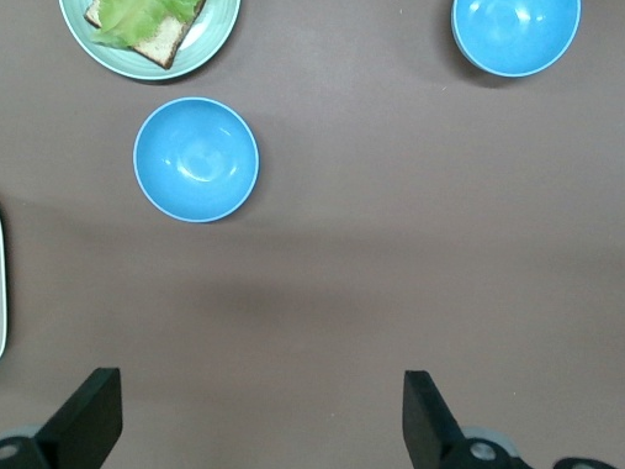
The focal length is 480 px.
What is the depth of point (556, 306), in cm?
59.6
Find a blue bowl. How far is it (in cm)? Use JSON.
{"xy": [517, 6], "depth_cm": 53.6}
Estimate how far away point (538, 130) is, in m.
0.565
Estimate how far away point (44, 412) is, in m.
0.611
